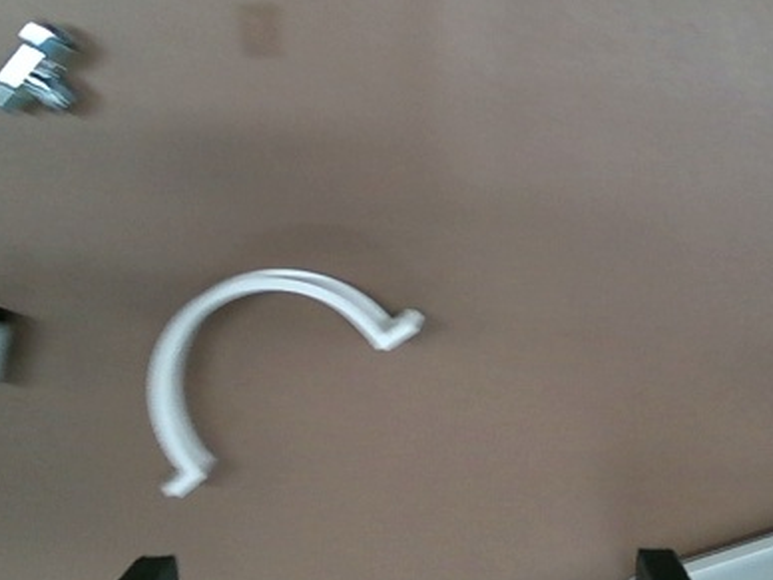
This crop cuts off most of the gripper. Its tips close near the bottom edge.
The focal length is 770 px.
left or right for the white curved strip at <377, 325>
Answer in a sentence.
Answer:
With the gripper as reference, the white curved strip at <377, 325> sits to the left.
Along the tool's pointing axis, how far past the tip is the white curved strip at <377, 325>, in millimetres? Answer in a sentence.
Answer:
Ignoring sideways offset, the white curved strip at <377, 325> is ahead of the fingertips along the gripper's axis by 309 millimetres.
